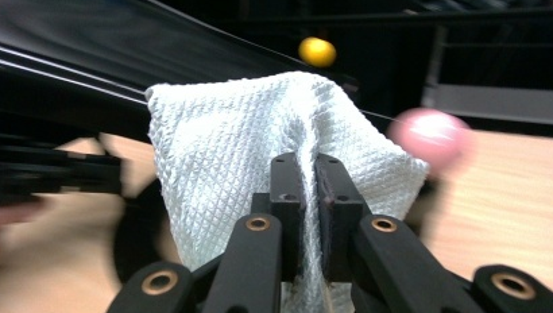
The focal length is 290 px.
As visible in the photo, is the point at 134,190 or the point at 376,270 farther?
the point at 134,190

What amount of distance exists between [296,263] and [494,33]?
1.734 meters

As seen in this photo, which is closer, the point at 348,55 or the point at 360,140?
the point at 360,140

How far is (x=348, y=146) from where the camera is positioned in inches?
4.34

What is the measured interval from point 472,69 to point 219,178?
5.843ft

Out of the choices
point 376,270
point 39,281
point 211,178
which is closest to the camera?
point 376,270

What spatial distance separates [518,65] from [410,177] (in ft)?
5.755

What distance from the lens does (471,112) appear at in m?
1.500

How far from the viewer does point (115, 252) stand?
0.877 ft

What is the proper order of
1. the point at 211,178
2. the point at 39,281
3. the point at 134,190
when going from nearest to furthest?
the point at 211,178 < the point at 39,281 < the point at 134,190

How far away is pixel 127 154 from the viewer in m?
0.443

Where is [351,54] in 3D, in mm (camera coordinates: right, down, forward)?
(384, -523, 1503)

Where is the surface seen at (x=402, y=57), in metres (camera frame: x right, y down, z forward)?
(0.583, -0.459, 1.351)

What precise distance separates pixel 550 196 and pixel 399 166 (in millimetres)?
298

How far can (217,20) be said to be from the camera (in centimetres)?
130.0

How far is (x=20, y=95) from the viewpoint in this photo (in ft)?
0.496

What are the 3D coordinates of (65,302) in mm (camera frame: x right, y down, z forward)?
(-164, 114, 225)

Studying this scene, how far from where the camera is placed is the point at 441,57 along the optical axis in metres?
1.434

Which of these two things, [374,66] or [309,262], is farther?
[374,66]

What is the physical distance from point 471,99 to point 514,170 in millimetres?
1375

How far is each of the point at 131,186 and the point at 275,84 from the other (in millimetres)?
319

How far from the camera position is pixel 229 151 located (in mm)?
102

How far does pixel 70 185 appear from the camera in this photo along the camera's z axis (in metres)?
0.234
